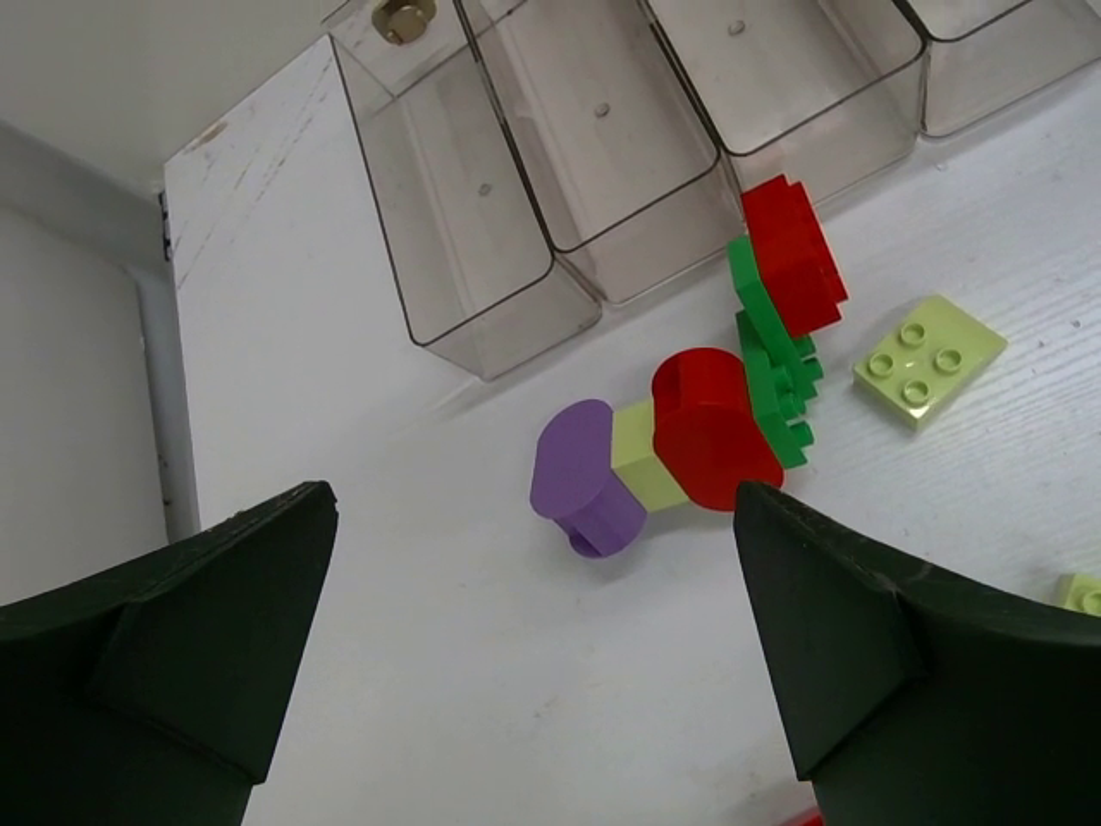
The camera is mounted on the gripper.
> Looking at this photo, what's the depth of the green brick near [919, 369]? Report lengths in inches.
The green brick near [919, 369] has a depth from the camera of 10.0 inches.
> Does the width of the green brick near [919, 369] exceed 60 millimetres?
no
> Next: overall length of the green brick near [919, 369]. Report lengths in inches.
The overall length of the green brick near [919, 369] works out to 1.8 inches.
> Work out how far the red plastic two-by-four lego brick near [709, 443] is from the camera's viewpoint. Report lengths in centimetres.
From where the picture was taken, the red plastic two-by-four lego brick near [709, 443] is about 24.7 centimetres away.
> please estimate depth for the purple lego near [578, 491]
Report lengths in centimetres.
In this image, the depth of the purple lego near [578, 491] is roughly 26.5 centimetres.
